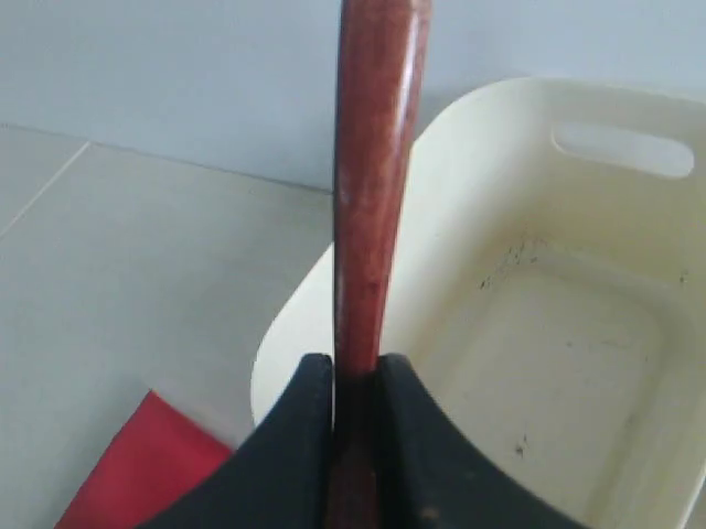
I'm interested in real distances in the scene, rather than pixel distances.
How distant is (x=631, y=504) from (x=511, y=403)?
0.081 m

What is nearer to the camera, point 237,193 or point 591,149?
point 591,149

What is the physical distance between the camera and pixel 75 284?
22.86 inches

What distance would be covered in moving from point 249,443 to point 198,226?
51.6 centimetres

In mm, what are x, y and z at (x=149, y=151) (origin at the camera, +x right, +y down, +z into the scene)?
(-255, -117, 695)

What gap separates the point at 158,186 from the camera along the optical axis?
64.0 cm

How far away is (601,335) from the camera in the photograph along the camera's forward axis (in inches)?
13.98

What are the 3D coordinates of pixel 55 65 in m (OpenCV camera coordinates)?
(-0.343, -0.207, 0.639)

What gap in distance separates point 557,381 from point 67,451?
1.267 ft

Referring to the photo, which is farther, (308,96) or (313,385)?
(308,96)

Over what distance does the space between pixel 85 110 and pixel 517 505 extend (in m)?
0.750

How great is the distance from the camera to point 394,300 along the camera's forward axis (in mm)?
346

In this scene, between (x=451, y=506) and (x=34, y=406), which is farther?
(x=34, y=406)

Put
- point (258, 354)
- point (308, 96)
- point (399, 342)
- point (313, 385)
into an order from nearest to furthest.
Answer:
point (313, 385)
point (258, 354)
point (399, 342)
point (308, 96)

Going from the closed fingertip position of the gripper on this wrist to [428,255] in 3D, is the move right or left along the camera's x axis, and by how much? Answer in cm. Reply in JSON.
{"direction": "right", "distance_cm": 5.0}

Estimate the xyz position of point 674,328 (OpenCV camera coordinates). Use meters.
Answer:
(0.202, 0.053, 0.342)

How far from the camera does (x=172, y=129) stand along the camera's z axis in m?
0.621

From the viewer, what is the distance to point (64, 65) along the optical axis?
2.056 ft

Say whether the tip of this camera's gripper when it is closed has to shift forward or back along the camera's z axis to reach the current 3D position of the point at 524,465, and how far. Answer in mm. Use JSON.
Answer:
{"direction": "forward", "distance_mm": 203}

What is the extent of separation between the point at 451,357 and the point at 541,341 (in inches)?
2.37

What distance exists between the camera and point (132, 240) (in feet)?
1.951

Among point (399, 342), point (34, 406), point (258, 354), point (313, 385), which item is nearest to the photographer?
point (313, 385)

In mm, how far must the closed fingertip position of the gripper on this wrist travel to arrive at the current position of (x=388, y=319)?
228

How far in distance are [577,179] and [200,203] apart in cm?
39.2

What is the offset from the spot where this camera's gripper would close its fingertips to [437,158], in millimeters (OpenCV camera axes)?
(52, -86, 213)

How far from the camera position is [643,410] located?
1.052ft

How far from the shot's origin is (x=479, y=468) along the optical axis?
7.4 centimetres
